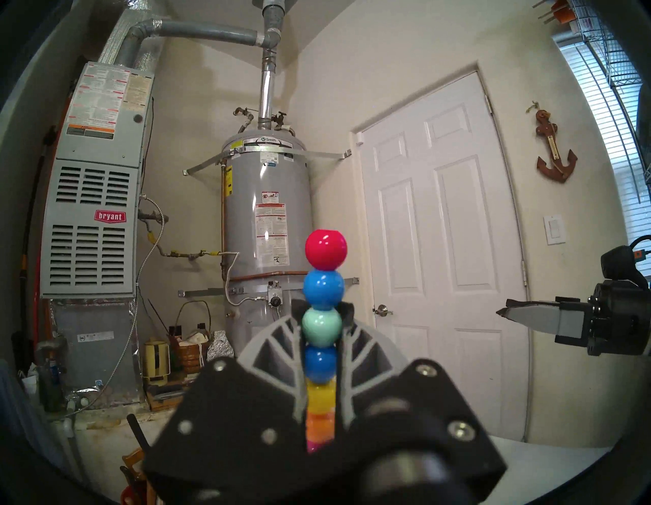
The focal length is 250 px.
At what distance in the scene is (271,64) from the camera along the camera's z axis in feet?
5.569

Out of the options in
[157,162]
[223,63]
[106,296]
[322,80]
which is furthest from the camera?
[223,63]

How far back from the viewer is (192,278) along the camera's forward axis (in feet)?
5.505

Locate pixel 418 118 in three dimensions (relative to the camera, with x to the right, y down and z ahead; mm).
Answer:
(534, -748, 1313)

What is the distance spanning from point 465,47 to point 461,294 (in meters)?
1.257

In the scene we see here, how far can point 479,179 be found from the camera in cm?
107.6

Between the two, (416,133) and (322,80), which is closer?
(416,133)

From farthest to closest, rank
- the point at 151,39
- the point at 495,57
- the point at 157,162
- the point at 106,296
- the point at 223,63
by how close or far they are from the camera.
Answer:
the point at 223,63
the point at 157,162
the point at 151,39
the point at 495,57
the point at 106,296

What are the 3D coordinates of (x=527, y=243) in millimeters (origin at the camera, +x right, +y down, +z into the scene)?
(823, -33, 902)

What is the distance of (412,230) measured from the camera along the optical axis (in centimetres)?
133.7

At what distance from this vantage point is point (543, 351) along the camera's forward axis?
833 millimetres

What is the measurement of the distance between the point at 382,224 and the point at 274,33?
1.497 m

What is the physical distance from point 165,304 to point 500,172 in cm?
202.5

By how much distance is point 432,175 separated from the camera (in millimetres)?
1258

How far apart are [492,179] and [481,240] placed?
28.1 centimetres

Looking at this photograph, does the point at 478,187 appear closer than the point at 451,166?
Yes

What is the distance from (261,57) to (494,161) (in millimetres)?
2390

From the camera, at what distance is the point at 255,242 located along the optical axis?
1458 millimetres

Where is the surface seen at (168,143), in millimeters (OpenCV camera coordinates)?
(-1153, -801, 1681)

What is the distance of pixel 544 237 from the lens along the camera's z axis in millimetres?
850

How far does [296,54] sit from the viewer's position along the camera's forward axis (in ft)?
7.243

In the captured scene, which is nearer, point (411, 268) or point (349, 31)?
point (411, 268)

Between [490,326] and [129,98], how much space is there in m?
1.880
